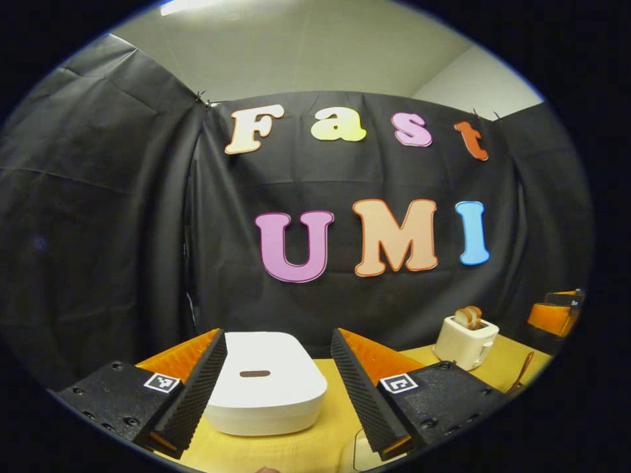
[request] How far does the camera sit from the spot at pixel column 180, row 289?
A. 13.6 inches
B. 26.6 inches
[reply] B
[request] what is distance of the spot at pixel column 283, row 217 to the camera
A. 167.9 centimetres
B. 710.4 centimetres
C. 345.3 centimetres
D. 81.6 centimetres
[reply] D
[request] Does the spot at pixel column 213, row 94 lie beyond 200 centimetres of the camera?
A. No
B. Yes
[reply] A
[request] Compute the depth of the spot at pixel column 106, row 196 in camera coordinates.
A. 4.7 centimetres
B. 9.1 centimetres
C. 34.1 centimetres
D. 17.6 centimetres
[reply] C
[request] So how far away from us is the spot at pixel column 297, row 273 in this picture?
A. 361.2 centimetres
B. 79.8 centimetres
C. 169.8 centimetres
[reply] B
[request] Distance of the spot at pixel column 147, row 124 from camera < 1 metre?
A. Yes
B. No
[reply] A
